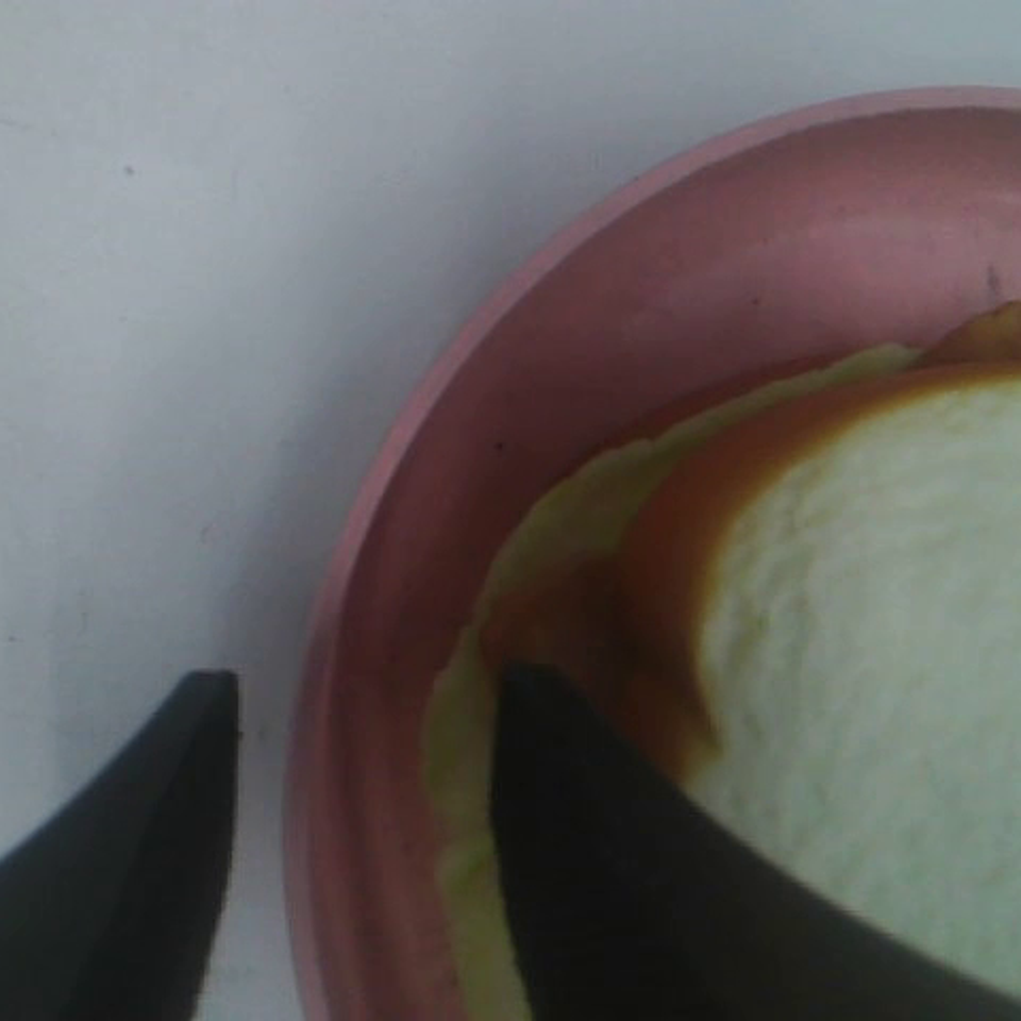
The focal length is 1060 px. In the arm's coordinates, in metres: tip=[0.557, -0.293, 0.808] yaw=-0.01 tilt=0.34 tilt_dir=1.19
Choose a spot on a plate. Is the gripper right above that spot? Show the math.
Plate: pixel (386, 532)
Where the gripper would land: (335, 681)
Error right in the image ≈ 0.009 m
Error up in the image ≈ 0.021 m
Image right, in the arm's axes = (cos(yaw), sin(yaw)) = (cos(-0.01), sin(-0.01)) = (1.000, -0.010)
Image up, in the arm's axes = (-sin(yaw), cos(yaw)) = (0.010, 1.000)
Move = error right * image right + error up * image up = 0.009 * (1.000, -0.010) + 0.021 * (0.010, 1.000) = (0.009, 0.021) m
Goal = tip + move = (0.557, -0.293) + (0.009, 0.021) = (0.566, -0.272) m
Distance to move = sqrt(0.009^2 + 0.021^2) = 0.023 m
Lined up (within 0.02 m)? 0.023 >= 0.02, so no
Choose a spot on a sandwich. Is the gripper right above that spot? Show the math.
Sandwich: pixel (877, 637)
Where the gripper would land: (335, 681)
Error right in the image ≈ 0.067 m
Error up in the image ≈ 0.010 m
Image right, in the arm's axes = (cos(yaw), sin(yaw)) = (cos(-0.01), sin(-0.01)) = (1.000, -0.010)
Image up, in the arm's axes = (-sin(yaw), cos(yaw)) = (0.010, 1.000)
Move = error right * image right + error up * image up = 0.067 * (1.000, -0.010) + 0.010 * (0.010, 1.000) = (0.067, 0.009) m
Goal = tip + move = (0.557, -0.293) + (0.067, 0.009) = (0.624, -0.284) m
Distance to move = sqrt(0.067^2 + 0.009^2) = 0.068 m
Lined up (within 0.02 m)? 0.068 >= 0.02, so no
